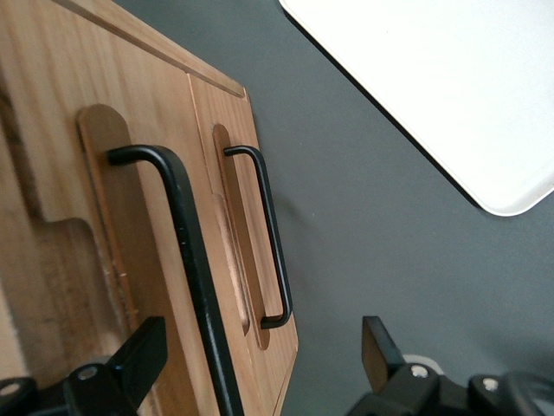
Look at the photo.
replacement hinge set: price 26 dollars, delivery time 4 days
What's the distance to the bar handle at (x=186, y=261) from the camera position? Give it in cm.
=> Along the camera's viewing axis, the bar handle at (x=186, y=261) is 15.4 centimeters out.
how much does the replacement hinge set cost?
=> 26 dollars
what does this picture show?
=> it shows a wooden cabinet with black handles against a grey background, with a white panel in one corner and black gripper fingers at the bottom.
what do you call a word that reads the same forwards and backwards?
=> it's called a palindrome.
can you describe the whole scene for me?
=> a light wooden cabinet with two black bar handles fills the left side, seen at a tilted angle. behind it is a plain grey surface, with a white rounded-corner panel at the top right. black gripper parts poke in along the bottom edge.
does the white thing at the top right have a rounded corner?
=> yes, its visible corner is rounded.
